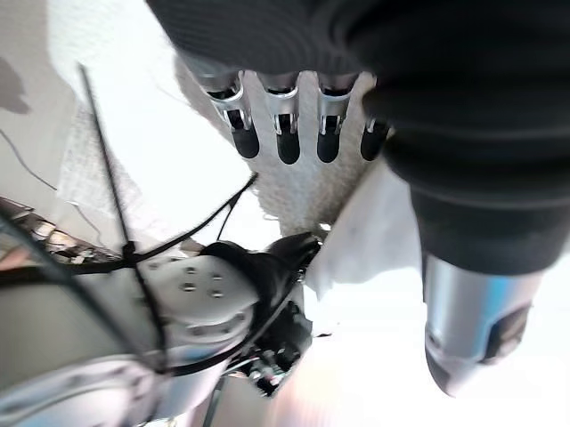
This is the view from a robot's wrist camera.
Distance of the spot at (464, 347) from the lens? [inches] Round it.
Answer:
3in
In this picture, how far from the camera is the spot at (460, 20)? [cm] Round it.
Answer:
4cm
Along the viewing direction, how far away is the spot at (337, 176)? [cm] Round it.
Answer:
23cm
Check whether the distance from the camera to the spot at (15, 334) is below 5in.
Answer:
Yes
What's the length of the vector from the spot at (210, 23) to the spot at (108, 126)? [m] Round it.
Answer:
0.27m
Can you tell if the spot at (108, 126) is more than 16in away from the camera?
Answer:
No
